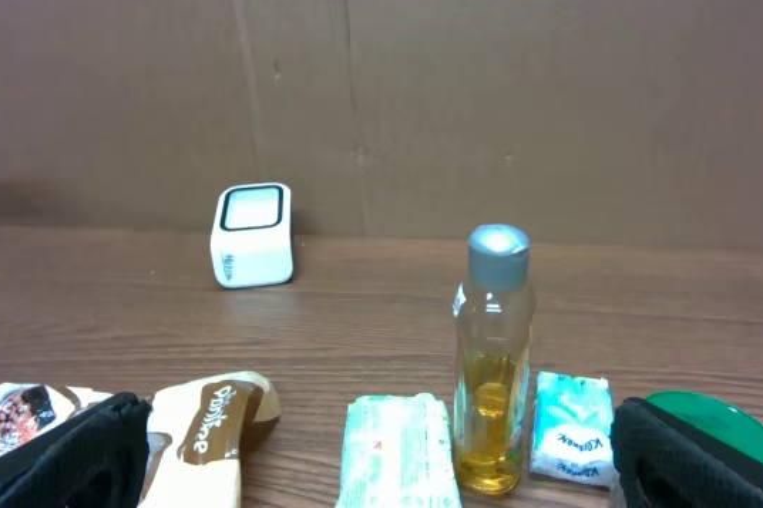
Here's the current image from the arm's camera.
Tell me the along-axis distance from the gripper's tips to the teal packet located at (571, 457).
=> 13 cm
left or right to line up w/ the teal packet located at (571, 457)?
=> right
